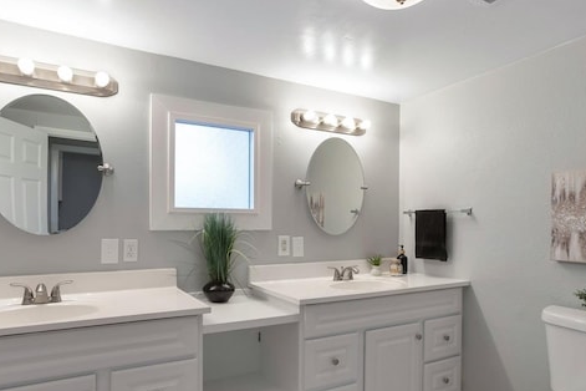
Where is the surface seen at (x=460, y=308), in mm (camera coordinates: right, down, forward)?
(1052, 716, 2460)

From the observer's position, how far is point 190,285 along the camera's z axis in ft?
6.85

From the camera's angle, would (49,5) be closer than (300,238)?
Yes

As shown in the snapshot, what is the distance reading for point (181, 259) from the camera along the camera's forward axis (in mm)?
2065

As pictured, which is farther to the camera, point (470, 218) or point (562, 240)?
point (470, 218)

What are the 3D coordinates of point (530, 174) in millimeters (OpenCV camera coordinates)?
(1305, -105, 2238)

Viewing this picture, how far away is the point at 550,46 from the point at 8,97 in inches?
106

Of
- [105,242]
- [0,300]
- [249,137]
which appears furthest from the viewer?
[249,137]

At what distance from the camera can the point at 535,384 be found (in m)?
2.11

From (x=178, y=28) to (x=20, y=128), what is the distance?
877 millimetres

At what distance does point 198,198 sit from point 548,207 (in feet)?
6.20

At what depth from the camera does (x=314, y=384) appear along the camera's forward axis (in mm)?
1829

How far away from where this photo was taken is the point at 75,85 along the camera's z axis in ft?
6.02

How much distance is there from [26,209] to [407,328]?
205 cm

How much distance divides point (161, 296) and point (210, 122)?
1.02 metres

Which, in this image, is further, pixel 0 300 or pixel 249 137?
pixel 249 137

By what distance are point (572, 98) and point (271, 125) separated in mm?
1580

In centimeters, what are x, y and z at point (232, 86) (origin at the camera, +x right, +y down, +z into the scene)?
(-37, -64, 231)

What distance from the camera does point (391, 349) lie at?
81.8 inches

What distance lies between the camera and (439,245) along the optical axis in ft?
8.57

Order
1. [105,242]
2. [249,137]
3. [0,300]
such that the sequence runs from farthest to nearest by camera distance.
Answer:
1. [249,137]
2. [105,242]
3. [0,300]

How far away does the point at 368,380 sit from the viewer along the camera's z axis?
78.4 inches

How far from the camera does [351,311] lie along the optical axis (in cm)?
196
